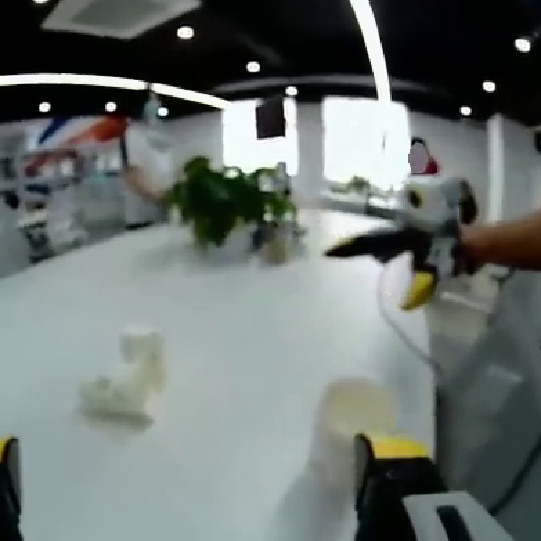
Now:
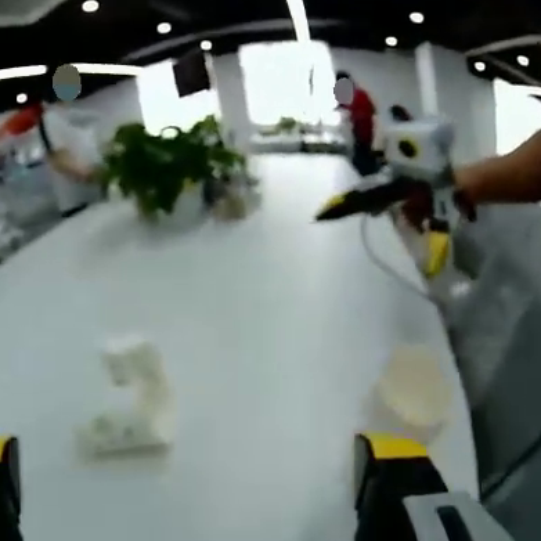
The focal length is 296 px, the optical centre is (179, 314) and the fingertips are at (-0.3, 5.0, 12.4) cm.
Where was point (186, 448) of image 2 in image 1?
[167, 427]
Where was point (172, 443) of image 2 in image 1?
[156, 419]
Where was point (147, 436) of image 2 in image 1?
[136, 405]
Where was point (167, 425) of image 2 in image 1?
[155, 404]
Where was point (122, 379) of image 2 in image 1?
[130, 357]
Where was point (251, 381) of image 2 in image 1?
[238, 389]
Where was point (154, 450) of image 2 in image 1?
[140, 421]
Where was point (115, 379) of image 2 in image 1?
[125, 357]
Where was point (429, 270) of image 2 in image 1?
[407, 303]
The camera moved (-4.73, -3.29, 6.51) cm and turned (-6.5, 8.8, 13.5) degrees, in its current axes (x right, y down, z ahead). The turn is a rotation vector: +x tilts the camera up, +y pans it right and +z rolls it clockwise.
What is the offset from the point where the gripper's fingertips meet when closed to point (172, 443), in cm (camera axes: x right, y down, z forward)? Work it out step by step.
Match in image 1: (156, 419)
Lens distortion: small
With the camera's turn undone = (156, 419) rotated by (6.5, -8.8, -13.5) degrees = (132, 392)
Disparity in y = 392 - 443 = -51 px
Pixels from centre = 392 - 314 = 78 px
Depth = (focal length * move down - pixels from centre * move ahead) / disparity = (296 * (-3.29) - 78 * 6.51) / (-51) = (-973.84 - 507.78) / (-51) = -1481.62 / (-51) = 29.1 cm
Right of the camera ~ -0.8 cm
Down from the camera ~ 13.6 cm
Offset = (right, down, depth) - fingertips = (-0.8, 13.6, 29.1) - (-0.3, 5.0, 12.4) = (-0.5, 8.6, 16.7) cm
Is that point where the fingertips would close? no
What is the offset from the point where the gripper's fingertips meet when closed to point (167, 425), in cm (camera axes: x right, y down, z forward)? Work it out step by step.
Match in image 1: (155, 404)
Lens distortion: small
With the camera's turn undone = (155, 404) rotated by (6.5, -8.8, -13.5) degrees = (128, 378)
Disparity in y = 378 - 425 = -47 px
Pixels from centre = 378 - 314 = 64 px
Depth = (focal length * move down - pixels from centre * move ahead) / disparity = (296 * (-3.29) - 64 * 6.51) / (-47) = (-973.84 - 416.64) / (-47) = -1390.48 / (-47) = 29.6 cm
Right of the camera ~ -1.3 cm
Down from the camera ~ 11.8 cm
Offset = (right, down, depth) - fingertips = (-1.3, 11.8, 29.6) - (-0.3, 5.0, 12.4) = (-1.0, 6.8, 17.2) cm
Is that point where the fingertips would close? no
